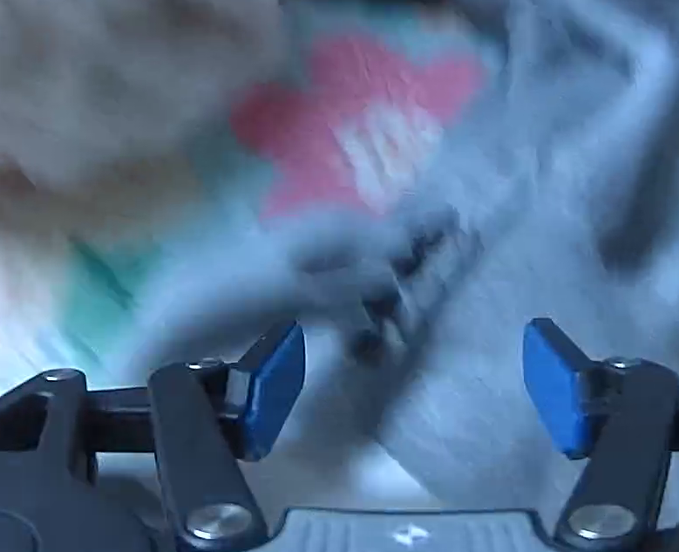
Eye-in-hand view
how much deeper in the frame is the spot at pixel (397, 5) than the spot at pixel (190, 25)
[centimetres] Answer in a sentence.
The spot at pixel (397, 5) sits deeper in the scene than the spot at pixel (190, 25), by 10.2 cm.
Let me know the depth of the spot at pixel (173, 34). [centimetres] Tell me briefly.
The depth of the spot at pixel (173, 34) is 24.4 cm.
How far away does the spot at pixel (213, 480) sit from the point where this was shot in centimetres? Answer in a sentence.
The depth at the spot at pixel (213, 480) is 7.4 cm.
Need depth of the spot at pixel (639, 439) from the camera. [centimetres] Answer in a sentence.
From the viewpoint of this photo, the spot at pixel (639, 439) is 7.6 cm away.
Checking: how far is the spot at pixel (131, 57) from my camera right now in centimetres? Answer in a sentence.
From the lens, the spot at pixel (131, 57) is about 23.0 cm away.
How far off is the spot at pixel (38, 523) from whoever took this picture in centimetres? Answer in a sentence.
The estimated depth of the spot at pixel (38, 523) from the camera is 6.4 cm.
